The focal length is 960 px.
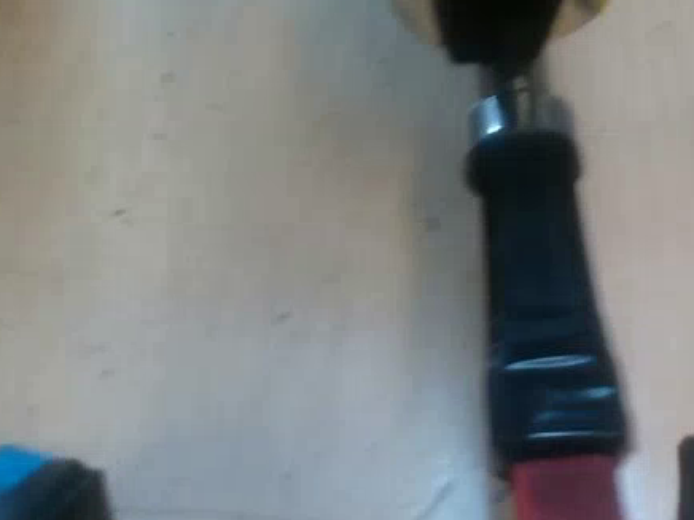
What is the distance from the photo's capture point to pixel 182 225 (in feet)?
1.014

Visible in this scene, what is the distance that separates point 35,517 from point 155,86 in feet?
0.833

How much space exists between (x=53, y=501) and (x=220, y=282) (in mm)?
202

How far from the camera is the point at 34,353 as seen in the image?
0.297 meters

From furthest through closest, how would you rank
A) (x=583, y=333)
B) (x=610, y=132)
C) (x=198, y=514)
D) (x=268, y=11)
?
(x=268, y=11), (x=610, y=132), (x=198, y=514), (x=583, y=333)

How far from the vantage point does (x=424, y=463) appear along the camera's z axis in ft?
0.886

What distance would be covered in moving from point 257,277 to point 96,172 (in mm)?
68

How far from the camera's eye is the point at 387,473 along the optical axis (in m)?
0.270

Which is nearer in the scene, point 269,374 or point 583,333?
point 583,333

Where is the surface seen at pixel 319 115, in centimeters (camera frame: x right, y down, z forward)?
(-0.9, -4.8, 31.9)

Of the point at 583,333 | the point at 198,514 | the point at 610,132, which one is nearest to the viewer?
the point at 583,333

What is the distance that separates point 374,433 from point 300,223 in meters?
0.072

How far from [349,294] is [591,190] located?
0.265 feet

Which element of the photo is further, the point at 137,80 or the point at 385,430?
the point at 137,80

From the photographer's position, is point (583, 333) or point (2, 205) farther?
point (2, 205)

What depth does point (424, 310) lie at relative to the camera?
0.288 meters

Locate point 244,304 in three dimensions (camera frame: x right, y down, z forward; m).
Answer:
(-0.031, 0.014, 0.296)

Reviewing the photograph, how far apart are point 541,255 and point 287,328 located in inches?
4.37

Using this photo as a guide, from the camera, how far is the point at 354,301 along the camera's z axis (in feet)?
0.958

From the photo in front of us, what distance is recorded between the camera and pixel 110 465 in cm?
28.1

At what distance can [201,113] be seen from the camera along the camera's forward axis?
325 mm

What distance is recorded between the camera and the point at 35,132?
0.329 metres

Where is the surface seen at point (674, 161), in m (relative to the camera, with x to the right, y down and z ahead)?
(0.100, -0.030, 0.296)
